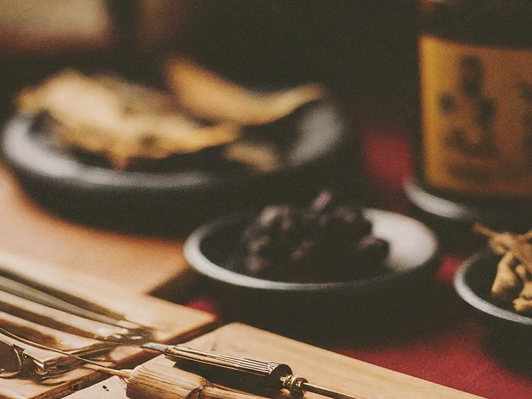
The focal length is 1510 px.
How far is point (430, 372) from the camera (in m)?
0.643
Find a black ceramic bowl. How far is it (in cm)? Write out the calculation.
Position in the image: (320, 298)
Endpoints: (192, 266), (426, 285)
Span in pixels = √((426 − 192)² + (285 − 266)²) = 235 px
Physical span ≈ 10.6 cm
Distance = focal length × physical span ÷ span in pixels = 1510 × 10.6 ÷ 235 = 68.1 cm
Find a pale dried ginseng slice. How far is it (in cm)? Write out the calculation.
Position in the image: (119, 119)
Endpoints: (19, 96), (234, 139)
Span in pixels = √((234 − 19)² + (139 − 96)²) = 219 px
Physical span ≈ 12.8 cm
Distance = focal length × physical span ÷ span in pixels = 1510 × 12.8 ÷ 219 = 88.3 cm
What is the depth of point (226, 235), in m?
0.738
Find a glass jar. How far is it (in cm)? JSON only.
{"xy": [505, 69], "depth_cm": 71.5}
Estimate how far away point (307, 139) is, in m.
0.877
